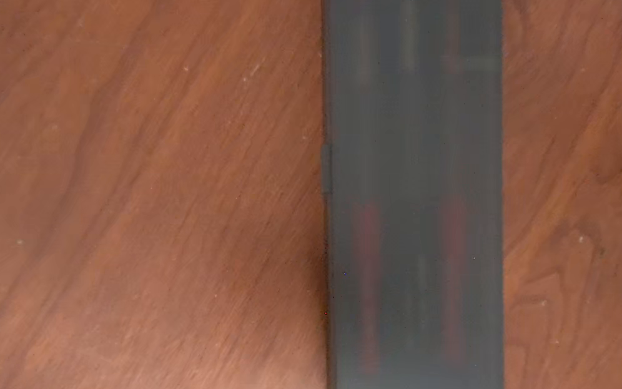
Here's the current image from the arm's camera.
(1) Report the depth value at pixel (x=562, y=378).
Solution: roughly 19.0 cm
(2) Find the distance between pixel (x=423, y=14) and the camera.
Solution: roughly 18.1 cm
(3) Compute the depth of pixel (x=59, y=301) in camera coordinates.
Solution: roughly 17.2 cm
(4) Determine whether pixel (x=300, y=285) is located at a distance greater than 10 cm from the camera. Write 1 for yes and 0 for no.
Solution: 1
